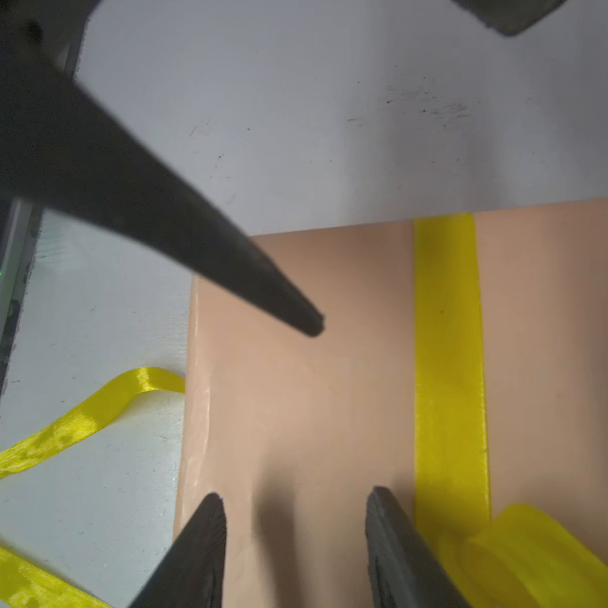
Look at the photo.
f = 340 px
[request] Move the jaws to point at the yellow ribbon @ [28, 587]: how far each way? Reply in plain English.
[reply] It needs 12.7 cm to the left and 11.6 cm down.
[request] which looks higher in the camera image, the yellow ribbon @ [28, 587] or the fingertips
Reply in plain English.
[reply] The fingertips are higher in the camera image.
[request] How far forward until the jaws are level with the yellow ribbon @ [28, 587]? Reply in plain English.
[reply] About 3.8 cm, forward only.
